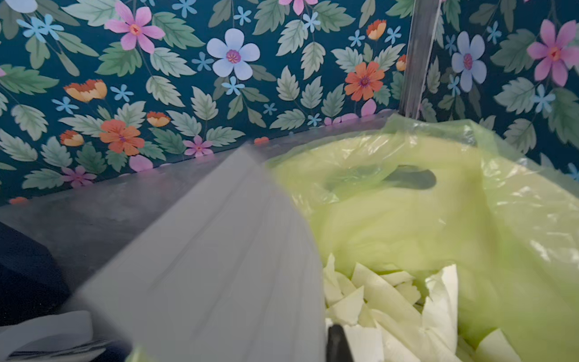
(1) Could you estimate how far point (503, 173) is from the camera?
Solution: Depth: 6.3 inches.
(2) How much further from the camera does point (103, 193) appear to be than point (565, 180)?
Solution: Point (103, 193) sits 19.8 inches further back.
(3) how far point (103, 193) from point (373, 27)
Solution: Somewhere around 23.9 inches.
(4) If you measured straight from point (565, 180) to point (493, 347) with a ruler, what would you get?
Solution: My estimate is 7.0 inches.
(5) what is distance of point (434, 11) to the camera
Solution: Maybe 18.9 inches.
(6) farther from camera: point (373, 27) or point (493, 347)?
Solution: The more distant is point (373, 27).
